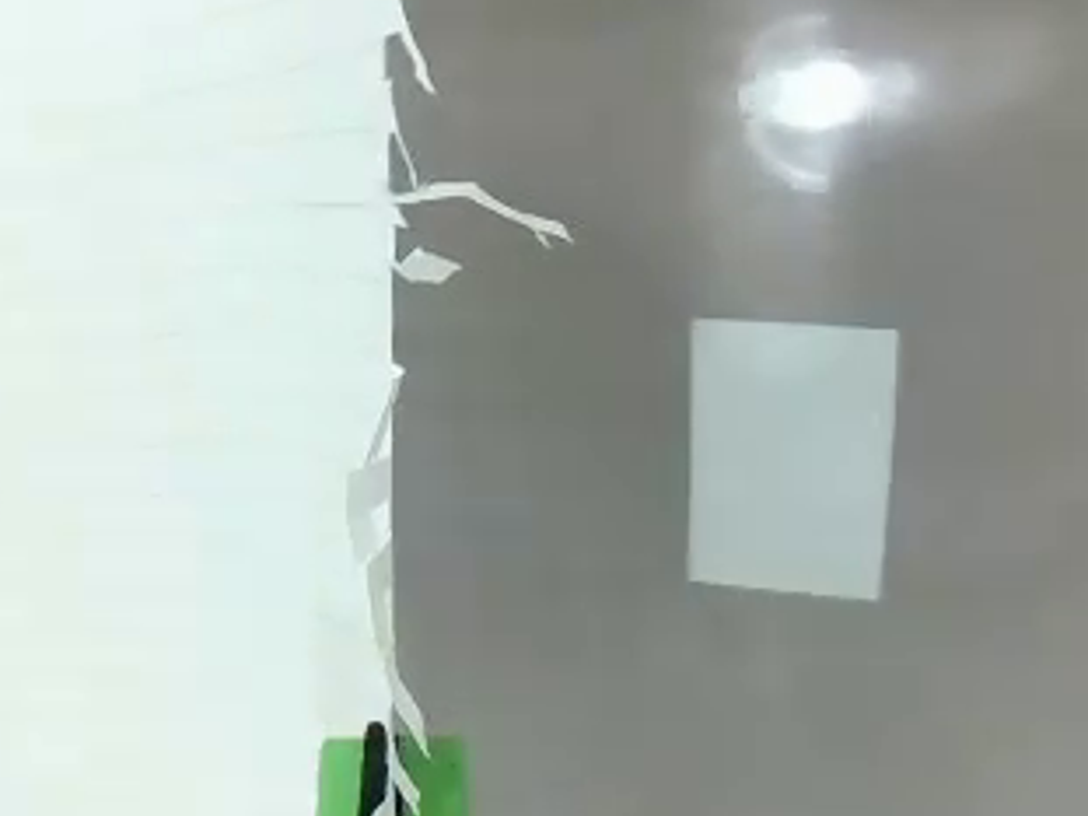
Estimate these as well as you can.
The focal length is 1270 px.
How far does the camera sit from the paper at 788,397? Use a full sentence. The paper at 788,397 is at a depth of 21.0 centimetres.
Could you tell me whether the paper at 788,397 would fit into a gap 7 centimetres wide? Yep.
